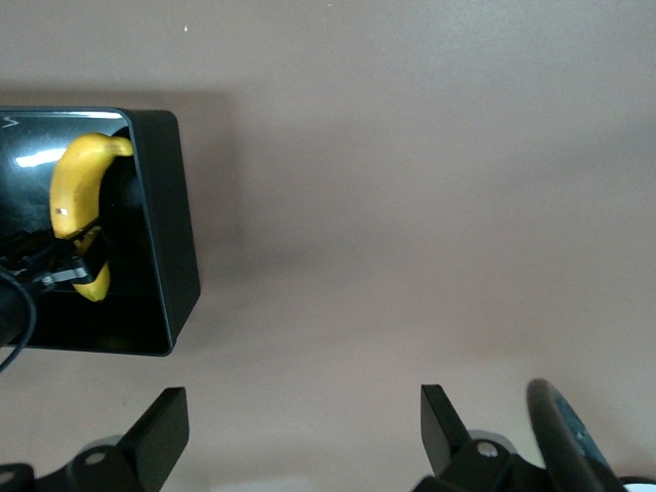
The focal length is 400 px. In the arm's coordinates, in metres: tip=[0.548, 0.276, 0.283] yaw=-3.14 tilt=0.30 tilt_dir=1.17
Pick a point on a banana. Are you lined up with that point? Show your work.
Banana: pixel (89, 154)
Spot straight below the gripper: (349, 201)
Offset right in the image ≈ -0.235 m
Offset up in the image ≈ 0.060 m
Image right, in the arm's axes = (cos(yaw), sin(yaw)) = (cos(-3.14), sin(-3.14)) = (-1.000, -0.002)
Image up, in the arm's axes = (-sin(yaw), cos(yaw)) = (0.002, -1.000)
Move = offset right × image right + offset up × image up = -0.235 × (-1.000, -0.002) + 0.060 × (0.002, -1.000) = (0.235, -0.060) m
New position = tip + move = (0.548, 0.276) + (0.235, -0.060) = (0.783, 0.216) m
Length of the move = √(0.235² + (-0.060)²) = 0.243 m
Lined up (within 0.02 m)? 0.243 ≥ 0.02, so no
